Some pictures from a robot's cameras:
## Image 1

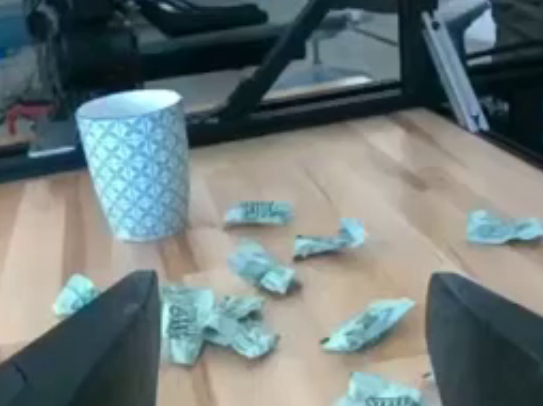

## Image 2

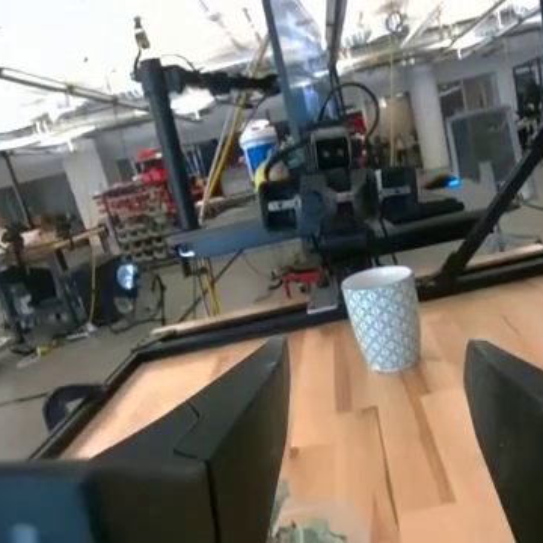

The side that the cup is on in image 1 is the left.
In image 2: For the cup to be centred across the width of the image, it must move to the left.
